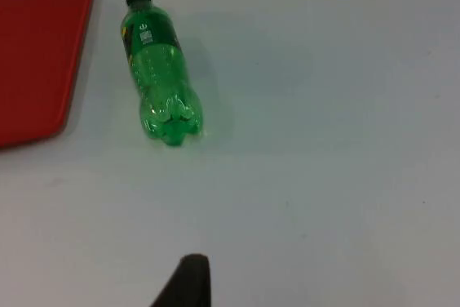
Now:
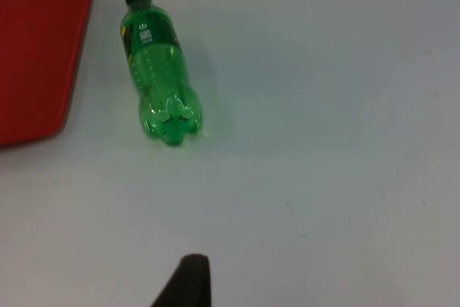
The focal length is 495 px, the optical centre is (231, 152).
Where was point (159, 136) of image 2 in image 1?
[159, 137]
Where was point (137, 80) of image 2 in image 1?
[137, 80]
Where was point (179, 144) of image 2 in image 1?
[180, 145]
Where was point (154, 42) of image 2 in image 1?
[154, 42]
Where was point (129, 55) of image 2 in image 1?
[129, 56]
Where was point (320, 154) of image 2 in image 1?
[320, 154]
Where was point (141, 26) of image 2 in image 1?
[141, 27]
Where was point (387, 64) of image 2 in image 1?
[387, 64]
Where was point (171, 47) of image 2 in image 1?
[171, 48]
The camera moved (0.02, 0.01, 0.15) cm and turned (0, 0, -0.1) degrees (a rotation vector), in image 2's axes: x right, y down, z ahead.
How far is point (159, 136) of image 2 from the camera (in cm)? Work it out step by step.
Same point in image 1: (159, 137)
Lens distortion: small
With the camera's turn undone = (159, 137) rotated by (0, 0, 0.1) degrees = (159, 137)
Parallax in y = 137 - 136 = 1 px, too small to triangulate
Depth by eye: about 49.1 cm
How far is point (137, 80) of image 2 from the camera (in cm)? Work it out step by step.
Same point in image 1: (137, 80)
Lens distortion: small
With the camera's turn undone = (137, 80) rotated by (0, 0, 0.1) degrees = (137, 80)
Parallax in x = 137 - 137 = 0 px, too small to triangulate
Depth by eye: about 51.5 cm
